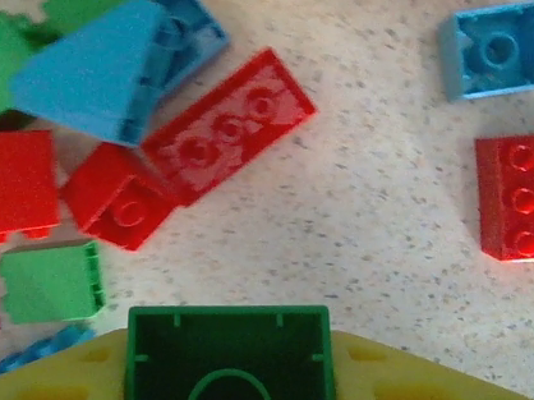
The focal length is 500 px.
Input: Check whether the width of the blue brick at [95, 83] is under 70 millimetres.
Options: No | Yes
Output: Yes
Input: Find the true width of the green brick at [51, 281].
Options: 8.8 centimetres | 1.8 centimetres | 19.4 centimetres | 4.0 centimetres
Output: 4.0 centimetres
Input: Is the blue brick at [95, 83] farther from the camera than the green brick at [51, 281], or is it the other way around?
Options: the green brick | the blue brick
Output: the green brick
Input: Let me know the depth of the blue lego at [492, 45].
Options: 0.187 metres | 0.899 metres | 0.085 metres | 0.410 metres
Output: 0.187 metres
